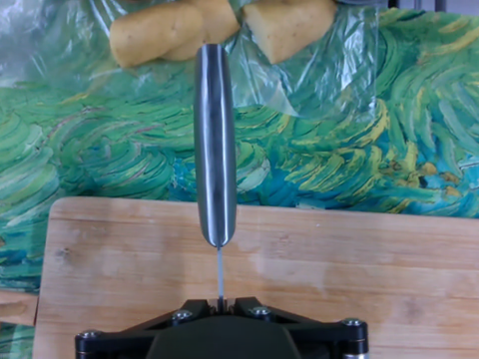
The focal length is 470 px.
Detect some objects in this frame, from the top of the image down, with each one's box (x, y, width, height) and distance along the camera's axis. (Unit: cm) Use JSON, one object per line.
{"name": "potato", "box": [242, 0, 94, 64], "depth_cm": 37.8}
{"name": "potato", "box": [163, 0, 77, 61], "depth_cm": 38.8}
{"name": "potato", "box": [110, 2, 94, 66], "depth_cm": 37.9}

